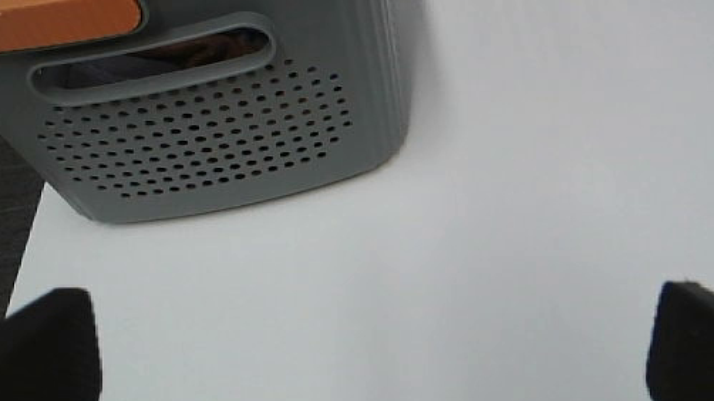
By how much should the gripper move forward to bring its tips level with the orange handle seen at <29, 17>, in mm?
~209 millimetres
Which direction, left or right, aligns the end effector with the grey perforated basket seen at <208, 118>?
left
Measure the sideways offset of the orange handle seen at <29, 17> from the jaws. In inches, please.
5.8 inches to the left
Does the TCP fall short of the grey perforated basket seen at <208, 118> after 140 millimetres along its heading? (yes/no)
yes
